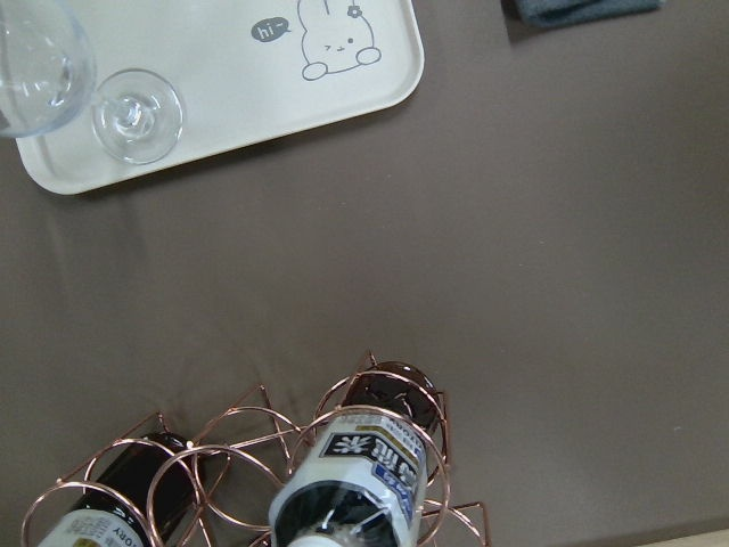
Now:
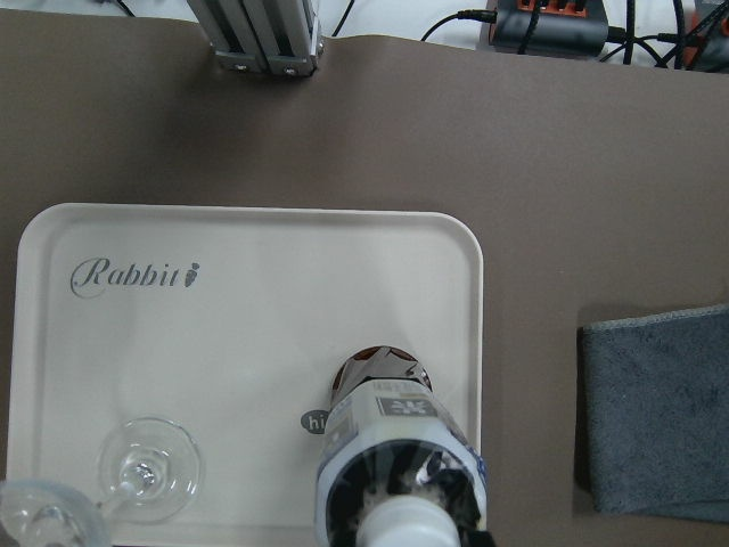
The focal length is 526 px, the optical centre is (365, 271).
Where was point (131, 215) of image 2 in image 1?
out of view
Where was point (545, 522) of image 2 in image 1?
[487, 58]
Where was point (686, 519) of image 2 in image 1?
[611, 17]
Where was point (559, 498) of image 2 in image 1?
[495, 33]
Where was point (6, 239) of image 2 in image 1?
out of view
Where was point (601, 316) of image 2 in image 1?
out of view
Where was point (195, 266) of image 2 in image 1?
out of view
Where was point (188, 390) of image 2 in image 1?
[146, 37]
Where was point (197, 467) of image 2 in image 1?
[176, 100]
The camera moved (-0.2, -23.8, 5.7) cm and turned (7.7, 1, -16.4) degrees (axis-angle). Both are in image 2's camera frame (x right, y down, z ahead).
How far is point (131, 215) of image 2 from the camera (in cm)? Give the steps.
Same point in image 1: out of view, so can't triangulate
Depth by eye ~ 35.7 cm
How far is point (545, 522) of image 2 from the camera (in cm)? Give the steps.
Same point in image 1: (487, 58)
Lens distortion: small
Corrected for the turn = (487, 58) rotated by (-7.7, -1, 16.4) degrees = (516, 176)
Shift in y = 176 - 522 = -346 px
Pixels from centre = 176 - 271 = -95 px
Depth = (focal length * move down - pixels from centre * move ahead) / shift = (526 * (-23.8) - (-95) * 5.7) / (-346) = (-12518.8 - (-541.5)) / (-346) = -11977.3 / (-346) = 34.6 cm
